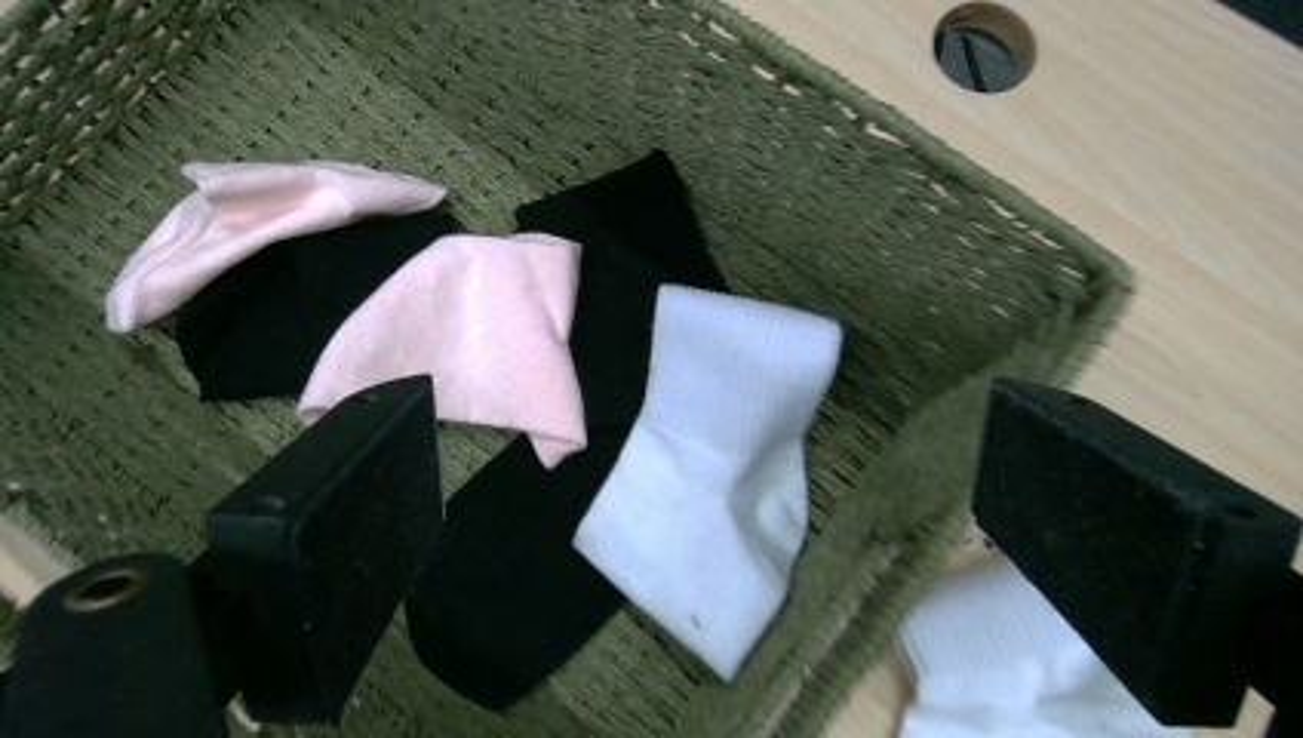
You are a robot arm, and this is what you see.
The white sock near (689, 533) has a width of eight centimetres.
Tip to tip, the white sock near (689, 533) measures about twelve centimetres.
